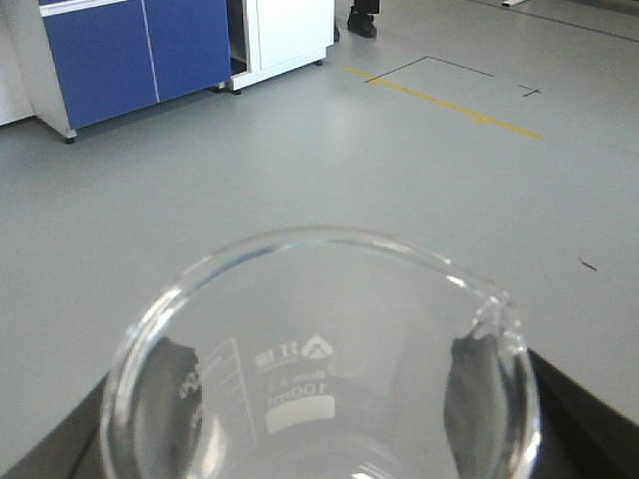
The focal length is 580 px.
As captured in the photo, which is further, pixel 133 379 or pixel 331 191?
pixel 331 191

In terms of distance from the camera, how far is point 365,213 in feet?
6.53

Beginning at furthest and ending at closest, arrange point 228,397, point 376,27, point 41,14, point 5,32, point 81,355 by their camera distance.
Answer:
point 376,27, point 5,32, point 41,14, point 81,355, point 228,397

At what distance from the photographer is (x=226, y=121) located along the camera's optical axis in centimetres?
254.8

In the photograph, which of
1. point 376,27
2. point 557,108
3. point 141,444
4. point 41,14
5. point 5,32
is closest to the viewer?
point 141,444

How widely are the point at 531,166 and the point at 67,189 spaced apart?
173.8cm

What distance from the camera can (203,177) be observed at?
2.17 metres

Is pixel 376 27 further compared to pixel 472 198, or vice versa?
pixel 376 27

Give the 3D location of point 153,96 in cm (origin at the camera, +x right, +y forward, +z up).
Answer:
(-69.9, 245.7, 60.2)

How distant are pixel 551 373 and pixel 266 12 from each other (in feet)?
9.15

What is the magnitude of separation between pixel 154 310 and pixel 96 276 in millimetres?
1716

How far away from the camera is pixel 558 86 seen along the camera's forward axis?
290.8cm

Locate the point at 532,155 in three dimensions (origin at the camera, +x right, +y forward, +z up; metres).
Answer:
(0.855, 2.329, 0.338)

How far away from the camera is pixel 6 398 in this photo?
136.9cm

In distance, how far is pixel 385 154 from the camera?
2.33 meters

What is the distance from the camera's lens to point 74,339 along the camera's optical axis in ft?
4.96

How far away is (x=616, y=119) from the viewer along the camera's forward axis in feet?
8.56

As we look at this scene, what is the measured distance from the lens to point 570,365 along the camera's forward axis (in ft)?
4.79

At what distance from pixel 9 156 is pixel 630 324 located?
2221mm

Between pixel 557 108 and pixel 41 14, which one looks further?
pixel 557 108

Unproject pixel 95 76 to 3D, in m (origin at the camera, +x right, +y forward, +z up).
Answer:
(-0.854, 2.236, 0.623)

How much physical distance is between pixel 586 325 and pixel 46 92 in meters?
2.07

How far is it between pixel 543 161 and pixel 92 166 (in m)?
1.75
